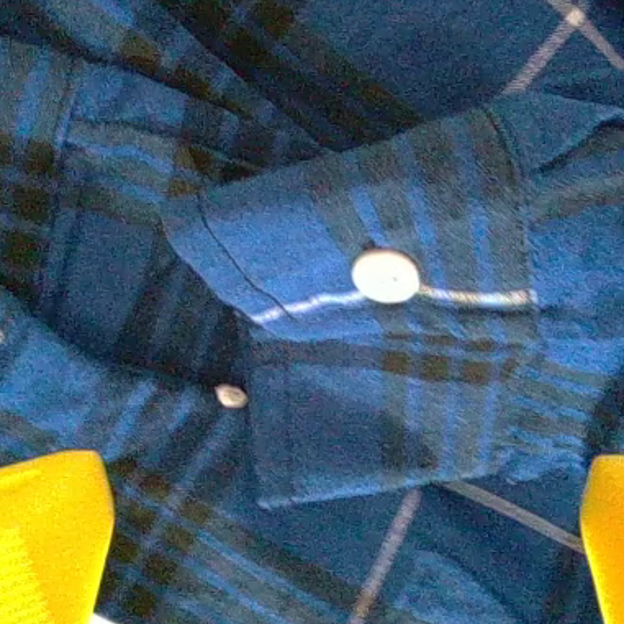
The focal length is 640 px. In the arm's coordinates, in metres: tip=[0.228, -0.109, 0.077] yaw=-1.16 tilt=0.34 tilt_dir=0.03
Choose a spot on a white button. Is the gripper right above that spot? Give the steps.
White button: at (387, 275)
Where the gripper would land: (318, 374)
Offset right in the picture ≈ 0.011 m
Offset up in the picture ≈ 0.027 m
Picture right, in the arm's axes = (cos(yaw), sin(yaw)) = (cos(-1.16), sin(-1.16)) = (0.399, -0.917)
Picture up, in the arm's axes = (-sin(yaw), cos(yaw)) = (0.917, 0.399)
Move = offset right × picture right + offset up × picture up = 0.011 × (0.399, -0.917) + 0.027 × (0.917, 0.399) = (0.029, 0.001) m
Target = tip + move = (0.228, -0.109) + (0.029, 0.001) = (0.257, -0.108) m
Length of the move = √(0.029² + 0.001²) = 0.029 m
Lined up (within 0.02 m)? 0.029 ≥ 0.02, so no
